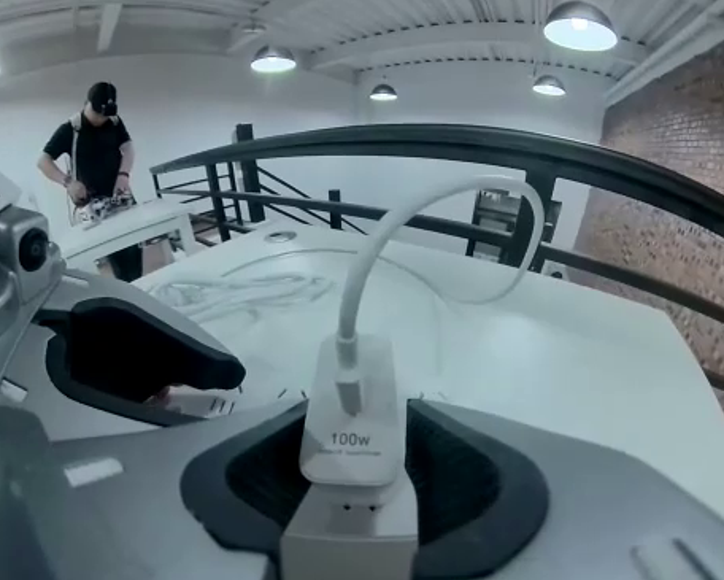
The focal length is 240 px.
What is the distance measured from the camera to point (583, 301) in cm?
26.2

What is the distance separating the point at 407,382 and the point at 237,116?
4.554m

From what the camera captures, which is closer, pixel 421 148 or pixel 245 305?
pixel 245 305

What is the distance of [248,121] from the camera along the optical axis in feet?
10.687

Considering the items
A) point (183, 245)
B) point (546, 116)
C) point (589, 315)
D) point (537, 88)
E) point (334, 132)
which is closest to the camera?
point (589, 315)

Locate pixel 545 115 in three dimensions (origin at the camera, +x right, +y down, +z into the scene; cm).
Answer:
(323.9, -308.9, 299.8)

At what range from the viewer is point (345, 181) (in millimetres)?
4769

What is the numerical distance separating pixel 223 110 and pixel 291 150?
3680 mm

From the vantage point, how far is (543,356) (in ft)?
0.621

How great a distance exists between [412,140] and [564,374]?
54.4 centimetres

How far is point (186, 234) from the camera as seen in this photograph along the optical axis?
914mm

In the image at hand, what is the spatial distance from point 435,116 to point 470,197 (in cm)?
180.6

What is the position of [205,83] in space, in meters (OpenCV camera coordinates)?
(-2.338, -3.027, 2.484)

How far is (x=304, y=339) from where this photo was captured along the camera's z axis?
0.221 meters

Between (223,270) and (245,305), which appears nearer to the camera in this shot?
(245,305)

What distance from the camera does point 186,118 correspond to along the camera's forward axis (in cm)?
256.0

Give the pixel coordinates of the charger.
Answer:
[356,425]

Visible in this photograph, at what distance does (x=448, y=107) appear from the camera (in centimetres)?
383.3
